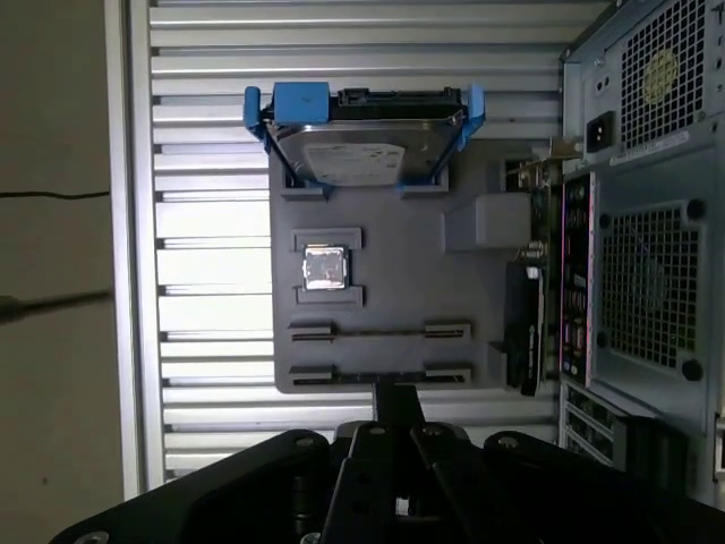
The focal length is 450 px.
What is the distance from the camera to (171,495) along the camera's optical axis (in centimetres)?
8.7

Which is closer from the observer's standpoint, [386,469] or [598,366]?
[386,469]

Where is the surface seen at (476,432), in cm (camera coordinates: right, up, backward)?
(9.7, -13.3, -38.3)

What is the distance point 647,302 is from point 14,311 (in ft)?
1.95

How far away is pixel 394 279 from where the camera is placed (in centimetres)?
36.9

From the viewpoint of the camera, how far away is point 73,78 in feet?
3.82

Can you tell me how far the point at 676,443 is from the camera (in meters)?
0.23

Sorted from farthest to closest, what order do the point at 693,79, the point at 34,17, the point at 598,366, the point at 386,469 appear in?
the point at 34,17, the point at 598,366, the point at 693,79, the point at 386,469

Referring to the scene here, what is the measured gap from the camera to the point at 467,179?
0.37m

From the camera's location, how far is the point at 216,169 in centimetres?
37.2

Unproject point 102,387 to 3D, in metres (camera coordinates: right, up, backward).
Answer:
(-0.699, -0.294, -1.188)

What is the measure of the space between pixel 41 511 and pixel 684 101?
1623mm

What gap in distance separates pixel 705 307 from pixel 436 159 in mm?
164

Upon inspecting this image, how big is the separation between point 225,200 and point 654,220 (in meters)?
0.31

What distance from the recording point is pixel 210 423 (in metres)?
0.38

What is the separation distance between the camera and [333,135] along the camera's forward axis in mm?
232

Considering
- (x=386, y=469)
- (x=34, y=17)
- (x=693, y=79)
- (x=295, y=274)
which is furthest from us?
(x=34, y=17)

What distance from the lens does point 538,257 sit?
1.005ft

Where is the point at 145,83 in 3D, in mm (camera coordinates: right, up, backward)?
(-181, 161, -368)

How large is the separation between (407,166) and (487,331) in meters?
0.16

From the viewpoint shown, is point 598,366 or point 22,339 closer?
point 598,366

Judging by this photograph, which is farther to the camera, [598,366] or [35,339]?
[35,339]

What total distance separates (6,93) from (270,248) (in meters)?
1.25
